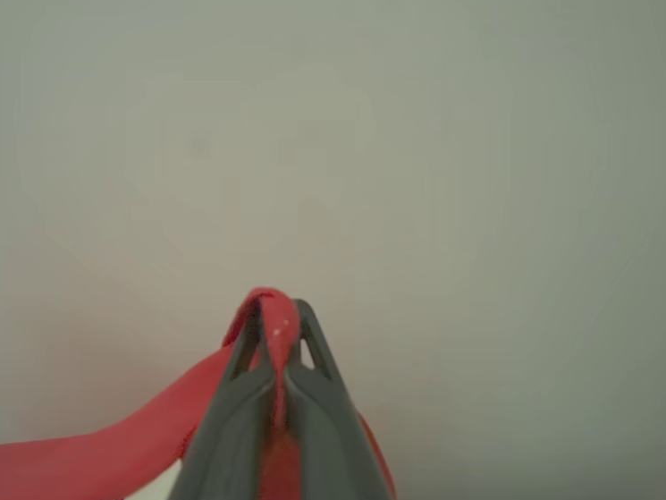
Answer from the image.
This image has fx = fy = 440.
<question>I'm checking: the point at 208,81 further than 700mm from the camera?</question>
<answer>no</answer>
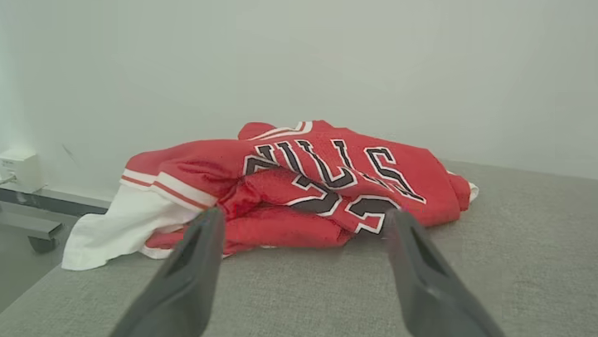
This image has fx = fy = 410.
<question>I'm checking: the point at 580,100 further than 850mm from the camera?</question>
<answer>no</answer>
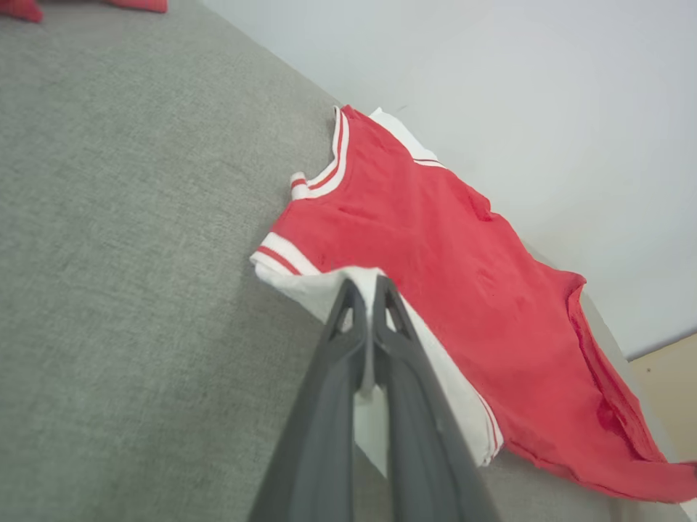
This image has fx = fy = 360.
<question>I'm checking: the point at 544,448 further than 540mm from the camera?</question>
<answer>no</answer>
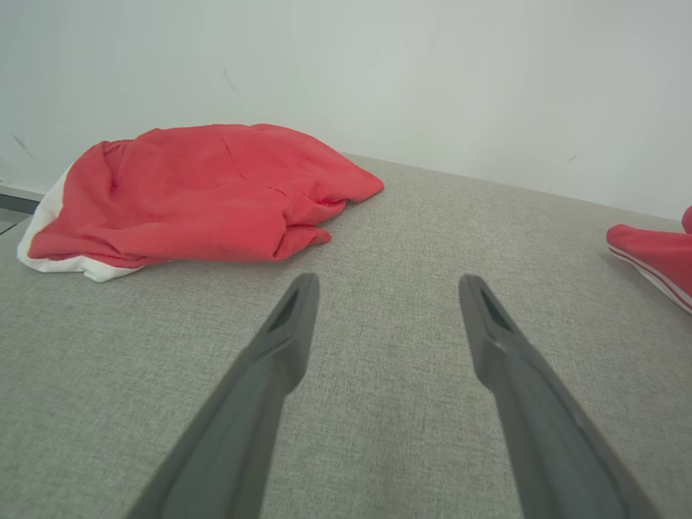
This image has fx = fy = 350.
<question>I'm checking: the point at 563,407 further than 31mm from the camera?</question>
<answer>yes</answer>
